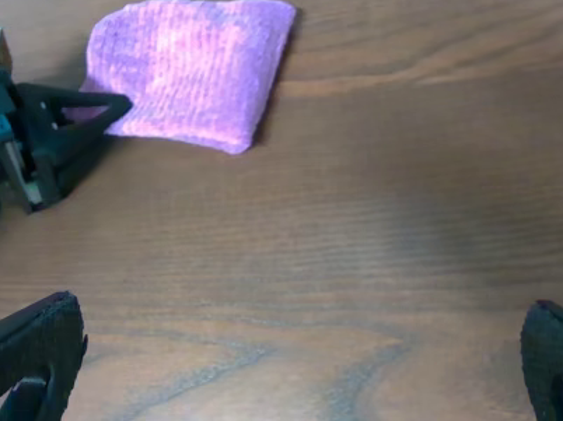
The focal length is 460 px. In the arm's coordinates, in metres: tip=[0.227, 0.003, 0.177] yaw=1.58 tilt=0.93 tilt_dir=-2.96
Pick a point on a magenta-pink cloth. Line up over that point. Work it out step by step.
Magenta-pink cloth: at (182, 52)
Going straight down, the gripper lands at: (373, 378)
Offset right in the image ~ -0.130 m
Offset up in the image ~ 0.235 m
Image right, in the arm's axes = (cos(yaw), sin(yaw)) = (cos(1.58), sin(1.58)) = (-0.009, 1.000)
Image up, in the arm's axes = (-sin(yaw), cos(yaw)) = (-1.000, -0.009)
Move = offset right * image right + offset up * image up = -0.130 * (-0.009, 1.000) + 0.235 * (-1.000, -0.009) = (-0.234, -0.132) m
Target = tip + move = (0.227, 0.003) + (-0.234, -0.132) = (-0.007, -0.129) m
Distance to move = sqrt((-0.234)**2 + (-0.132)**2) = 0.269 m
Already lined up (within 0.02 m)? 0.269 >= 0.02, so no
